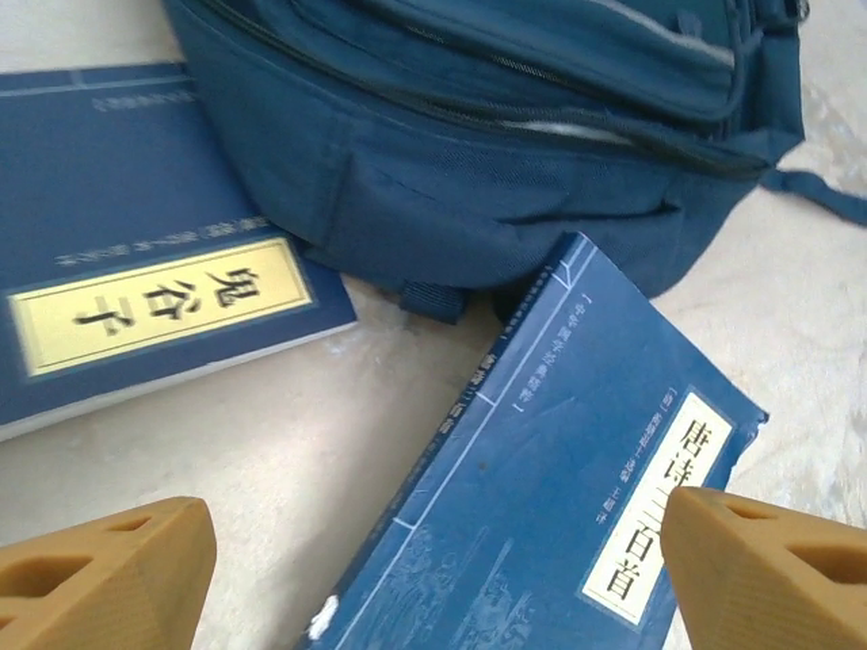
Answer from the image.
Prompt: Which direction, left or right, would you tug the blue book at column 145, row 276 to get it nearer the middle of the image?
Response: right

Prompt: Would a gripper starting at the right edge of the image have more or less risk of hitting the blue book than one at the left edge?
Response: less

